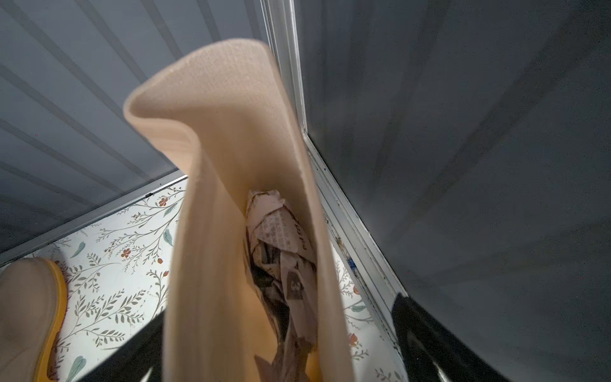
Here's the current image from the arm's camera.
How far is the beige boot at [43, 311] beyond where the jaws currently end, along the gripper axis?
131 mm

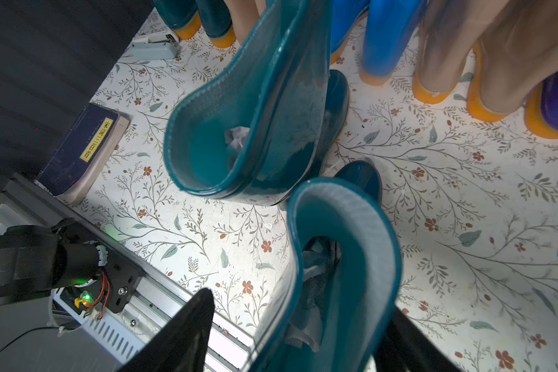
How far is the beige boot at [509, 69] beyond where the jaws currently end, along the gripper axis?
242 mm

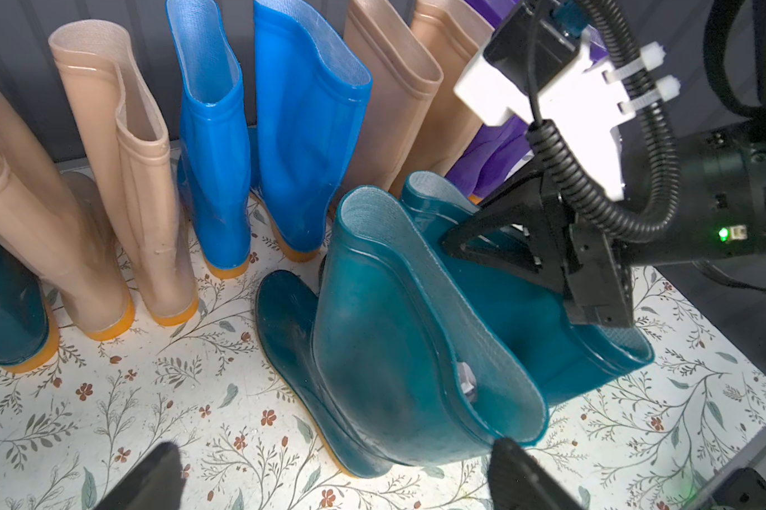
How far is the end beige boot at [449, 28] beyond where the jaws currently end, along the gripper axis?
407 mm

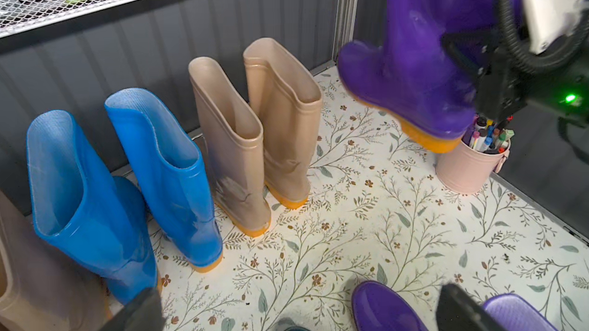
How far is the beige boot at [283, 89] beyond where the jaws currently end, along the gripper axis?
331 mm

